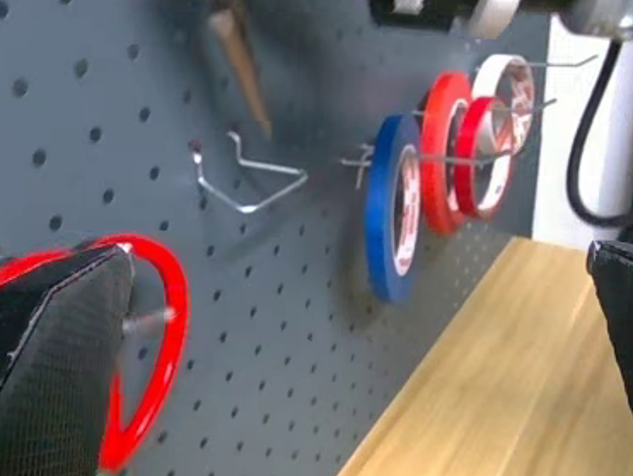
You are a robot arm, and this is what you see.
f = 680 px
Q: What depth would a depth sensor at the camera report for the point at (106, 260)?
A) 47 cm B) 16 cm C) 9 cm D) 28 cm
A: C) 9 cm
Q: Pick the farther one: the point at (529, 470) or the point at (331, 121).
A) the point at (331, 121) B) the point at (529, 470)
A: B) the point at (529, 470)
Q: Work out how far the point at (383, 437) is from the camera's viewpoint.
A) 203 cm B) 50 cm C) 101 cm D) 25 cm
A: B) 50 cm
Q: please estimate depth for the point at (178, 98)
A) 26 cm B) 48 cm
A: A) 26 cm
Q: What's the extra depth of the point at (451, 101) beyond the point at (55, 96)?
A) 47 cm B) 10 cm C) 22 cm
A: C) 22 cm
